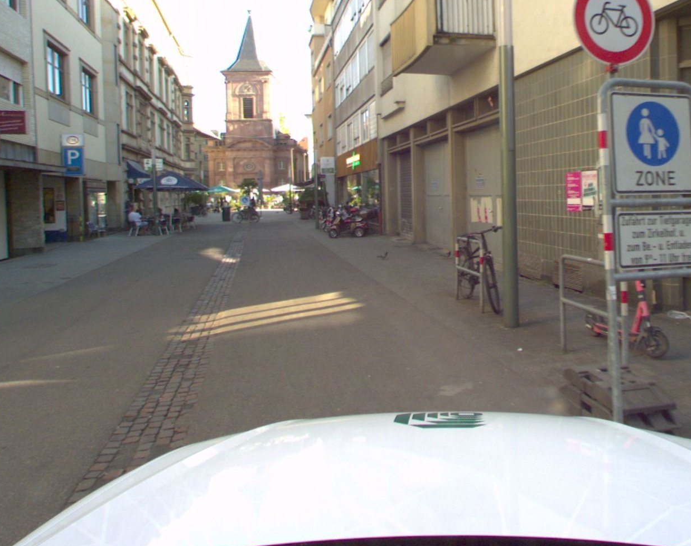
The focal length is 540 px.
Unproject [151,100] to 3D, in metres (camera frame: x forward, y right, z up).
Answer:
(39.56, -13.29, 12.13)

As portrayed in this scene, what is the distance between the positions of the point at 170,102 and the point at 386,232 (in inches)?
1342

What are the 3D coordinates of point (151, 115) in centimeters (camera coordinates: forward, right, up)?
(3960, -1325, 1108)

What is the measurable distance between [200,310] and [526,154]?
5967 mm

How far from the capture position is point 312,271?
12.2 metres

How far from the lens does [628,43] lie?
3.16 m

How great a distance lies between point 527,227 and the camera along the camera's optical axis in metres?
9.43

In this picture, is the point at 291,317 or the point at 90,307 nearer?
the point at 291,317

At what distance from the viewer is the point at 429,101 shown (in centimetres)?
1434

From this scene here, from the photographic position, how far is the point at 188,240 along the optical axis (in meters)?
22.7

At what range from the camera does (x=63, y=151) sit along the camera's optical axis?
830 inches

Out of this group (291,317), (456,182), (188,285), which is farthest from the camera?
(456,182)

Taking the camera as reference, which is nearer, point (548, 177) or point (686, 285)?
point (686, 285)

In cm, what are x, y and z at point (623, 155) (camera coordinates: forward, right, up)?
(290, 163, 67)

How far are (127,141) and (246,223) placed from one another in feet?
27.4

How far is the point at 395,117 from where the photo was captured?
18152mm

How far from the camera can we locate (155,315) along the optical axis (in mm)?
8231

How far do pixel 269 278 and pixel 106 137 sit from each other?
770 inches

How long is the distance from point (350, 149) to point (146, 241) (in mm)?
10450

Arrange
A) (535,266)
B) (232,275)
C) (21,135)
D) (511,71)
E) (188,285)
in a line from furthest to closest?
1. (21,135)
2. (232,275)
3. (188,285)
4. (535,266)
5. (511,71)

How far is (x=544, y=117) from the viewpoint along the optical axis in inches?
336

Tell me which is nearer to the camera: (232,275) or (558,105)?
(558,105)

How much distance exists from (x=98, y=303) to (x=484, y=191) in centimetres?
797
